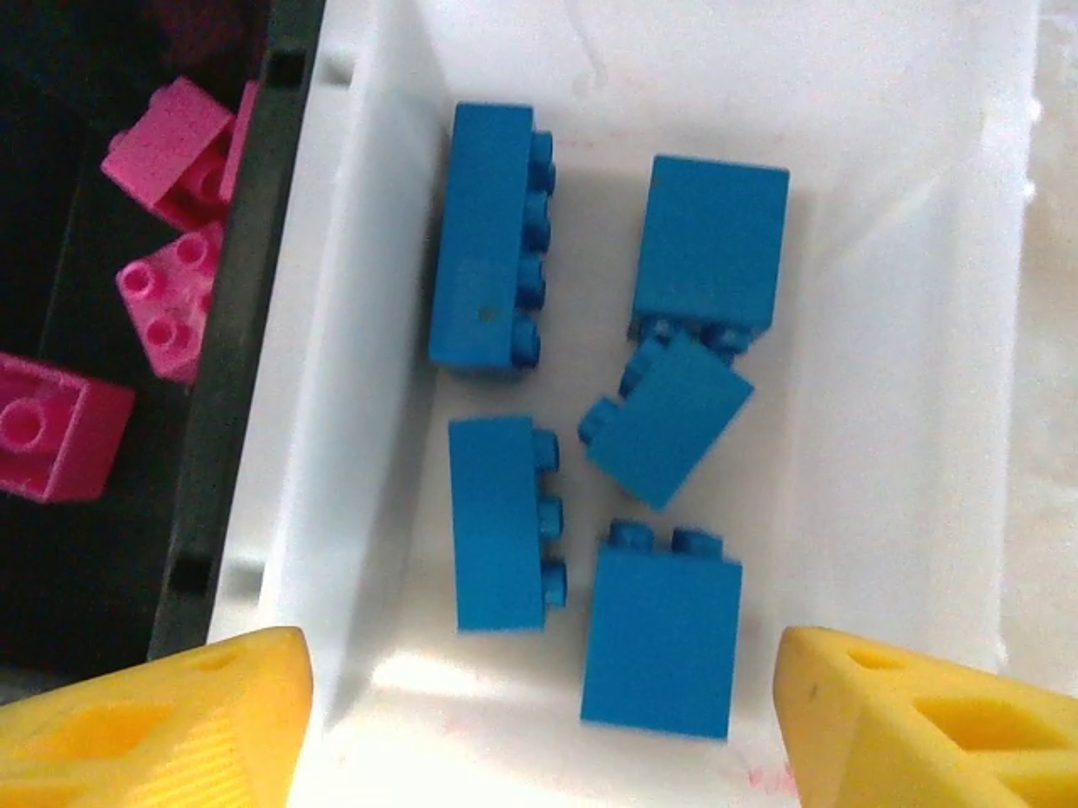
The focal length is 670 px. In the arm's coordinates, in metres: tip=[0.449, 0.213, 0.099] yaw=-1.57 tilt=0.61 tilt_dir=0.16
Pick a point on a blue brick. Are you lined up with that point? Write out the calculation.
Blue brick: at (664, 606)
Where the gripper would land if lowered straight down: (568, 604)
Gap right in the image ≈ 0.021 m
Gap up in the image ≈ 0.000 m
Image right, in the arm's axes = (cos(yaw), sin(yaw)) = (cos(-1.57), sin(-1.57)) = (0.001, -1.000)
Image up, in the arm's axes = (-sin(yaw), cos(yaw)) = (1.000, 0.001)
Move = gap right × image right + gap up × image up = 0.021 × (0.001, -1.000) + 0.000 × (1.000, 0.001) = (0.000, -0.021) m
New position = tip + move = (0.449, 0.213) + (0.000, -0.021) = (0.449, 0.192) m
Length of the move = √(0.000² + (-0.021)²) = 0.021 m
Lined up (within 0.02 m)? 0.021 ≥ 0.02, so no
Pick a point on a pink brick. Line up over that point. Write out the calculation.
Pink brick: at (61, 419)
Where the gripper would land if lowered straight down: (568, 604)
Gap right in the image ≈ -0.133 m
Gap up in the image ≈ 0.044 m
Image right, in the arm's axes = (cos(yaw), sin(yaw)) = (cos(-1.57), sin(-1.57)) = (0.001, -1.000)
Image up, in the arm's axes = (-sin(yaw), cos(yaw)) = (1.000, 0.001)
Move = gap right × image right + gap up × image up = -0.133 × (0.001, -1.000) + 0.044 × (1.000, 0.001) = (0.044, 0.133) m
New position = tip + move = (0.449, 0.213) + (0.044, 0.133) = (0.493, 0.346) m
Length of the move = √(0.044² + 0.133²) = 0.140 m
Lined up before moving (within 0.02 m)? 0.140 ≥ 0.02, so no
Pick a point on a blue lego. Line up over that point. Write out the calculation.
Blue lego: at (496, 223)
Where the gripper would land if lowered straight down: (568, 604)
Gap right in the image ≈ -0.016 m
Gap up in the image ≈ 0.087 m
Image right, in the arm's axes = (cos(yaw), sin(yaw)) = (cos(-1.57), sin(-1.57)) = (0.001, -1.000)
Image up, in the arm's axes = (-sin(yaw), cos(yaw)) = (1.000, 0.001)
Move = gap right × image right + gap up × image up = -0.016 × (0.001, -1.000) + 0.087 × (1.000, 0.001) = (0.087, 0.016) m
New position = tip + move = (0.449, 0.213) + (0.087, 0.016) = (0.536, 0.229) m
Length of the move = √(0.087² + 0.016²) = 0.088 m
Lined up before moving (within 0.02 m)? 0.088 ≥ 0.02, so no
